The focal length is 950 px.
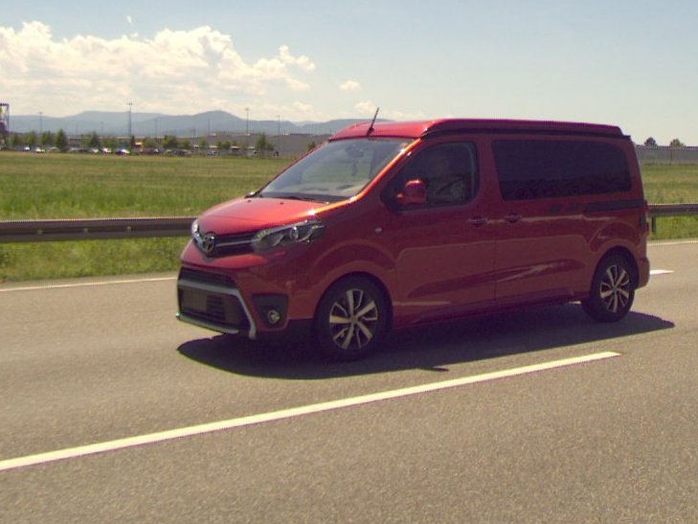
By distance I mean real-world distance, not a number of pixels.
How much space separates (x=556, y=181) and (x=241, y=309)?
126 inches

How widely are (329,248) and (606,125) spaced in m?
3.67

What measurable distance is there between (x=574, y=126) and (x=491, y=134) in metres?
1.13

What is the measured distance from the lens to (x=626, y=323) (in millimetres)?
9159

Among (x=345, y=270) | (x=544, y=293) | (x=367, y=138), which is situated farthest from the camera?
(x=367, y=138)

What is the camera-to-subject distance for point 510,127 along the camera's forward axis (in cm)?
871

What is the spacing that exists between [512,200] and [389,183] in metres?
1.22

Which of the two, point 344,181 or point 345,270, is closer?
point 345,270

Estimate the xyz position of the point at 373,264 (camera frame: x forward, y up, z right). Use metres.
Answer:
(7.69, -0.02, 0.21)

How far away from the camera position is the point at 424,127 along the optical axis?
8.71 metres

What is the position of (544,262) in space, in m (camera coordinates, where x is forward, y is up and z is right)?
(8.84, -0.01, 1.85)

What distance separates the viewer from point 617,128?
9572 millimetres

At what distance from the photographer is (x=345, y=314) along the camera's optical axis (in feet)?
25.1

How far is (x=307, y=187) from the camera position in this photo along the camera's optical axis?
9.18m

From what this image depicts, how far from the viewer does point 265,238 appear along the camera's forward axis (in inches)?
316

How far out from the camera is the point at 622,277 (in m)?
9.55

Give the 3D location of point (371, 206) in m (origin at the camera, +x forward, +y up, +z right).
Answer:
(7.75, 0.44, 0.20)

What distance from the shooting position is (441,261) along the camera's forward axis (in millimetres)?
8081

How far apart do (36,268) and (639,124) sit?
9.42 metres

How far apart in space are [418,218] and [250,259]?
4.85ft

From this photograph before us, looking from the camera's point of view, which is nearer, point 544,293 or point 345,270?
point 345,270

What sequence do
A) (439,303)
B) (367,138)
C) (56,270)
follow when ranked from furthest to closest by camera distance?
(56,270), (367,138), (439,303)

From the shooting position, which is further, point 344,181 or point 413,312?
point 344,181
